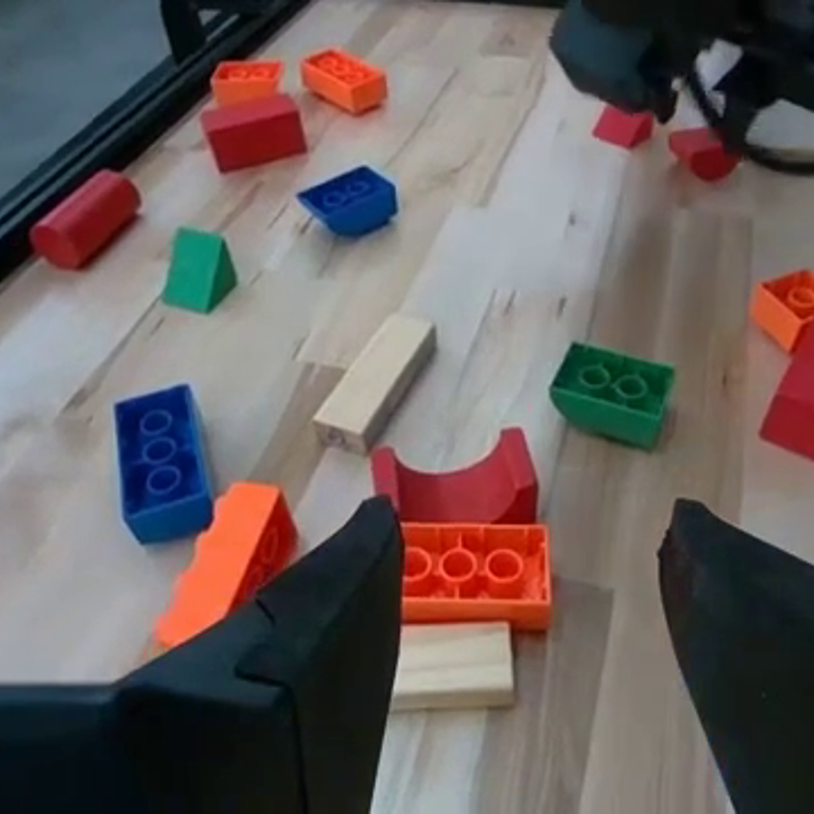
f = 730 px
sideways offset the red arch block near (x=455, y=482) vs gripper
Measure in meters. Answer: Should be 0.013 m to the left.
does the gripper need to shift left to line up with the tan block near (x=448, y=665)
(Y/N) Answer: Y
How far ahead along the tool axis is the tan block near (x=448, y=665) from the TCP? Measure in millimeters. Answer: Something like 100 mm.
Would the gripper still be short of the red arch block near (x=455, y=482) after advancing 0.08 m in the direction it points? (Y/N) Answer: Y
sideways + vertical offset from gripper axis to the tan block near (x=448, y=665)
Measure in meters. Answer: Go 0.015 m to the left and 0.103 m down.
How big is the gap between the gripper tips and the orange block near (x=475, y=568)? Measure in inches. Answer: About 5.9 in straight-line.
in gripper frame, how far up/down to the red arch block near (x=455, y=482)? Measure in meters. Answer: It's 0.072 m down in the gripper's frame.
